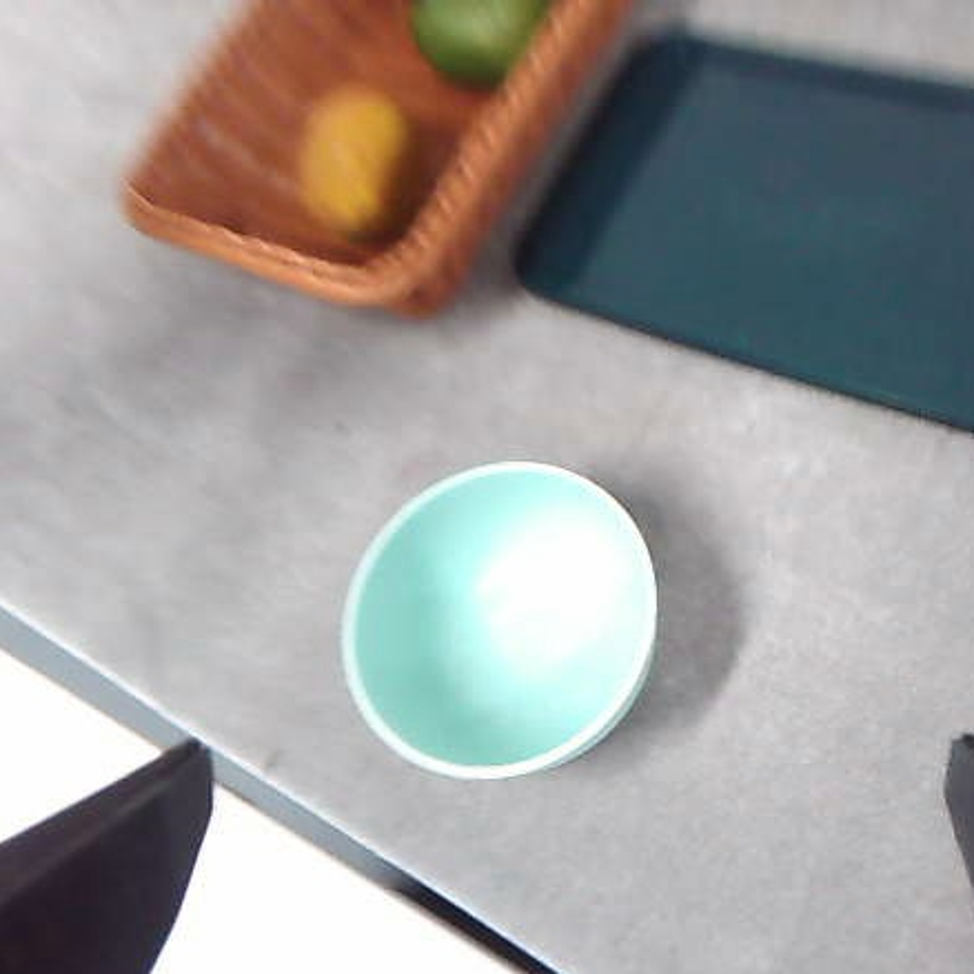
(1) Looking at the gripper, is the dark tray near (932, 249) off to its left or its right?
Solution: Right.
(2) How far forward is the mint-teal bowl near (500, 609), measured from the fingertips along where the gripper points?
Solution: 28.1 centimeters.
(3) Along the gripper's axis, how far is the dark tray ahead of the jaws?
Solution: 33.7 centimeters.
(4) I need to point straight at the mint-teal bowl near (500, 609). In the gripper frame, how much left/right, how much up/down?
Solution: Left by 3.4 centimeters, down by 11.4 centimeters.
